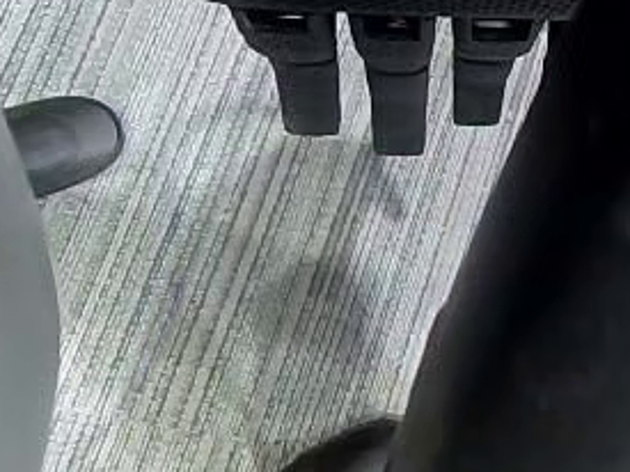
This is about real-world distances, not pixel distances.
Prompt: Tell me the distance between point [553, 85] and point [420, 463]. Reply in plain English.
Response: Taking depth into account, point [553, 85] and point [420, 463] are 50 mm apart.

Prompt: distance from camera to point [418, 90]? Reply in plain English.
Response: The camera depth at point [418, 90] is 158 mm.

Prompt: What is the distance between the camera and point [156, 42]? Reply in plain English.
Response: The depth of point [156, 42] is 613 mm.

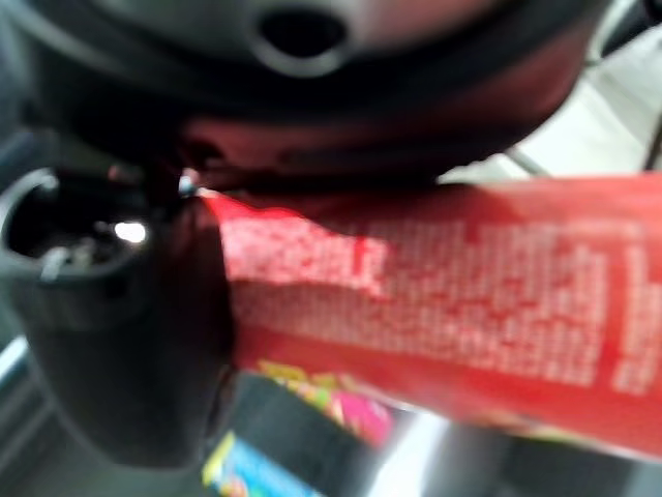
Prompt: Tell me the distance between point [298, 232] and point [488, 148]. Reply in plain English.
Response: Taking depth into account, point [298, 232] and point [488, 148] are 45 mm apart.

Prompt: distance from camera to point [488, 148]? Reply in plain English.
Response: The camera depth at point [488, 148] is 60 mm.

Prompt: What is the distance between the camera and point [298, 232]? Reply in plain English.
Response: The depth of point [298, 232] is 78 mm.

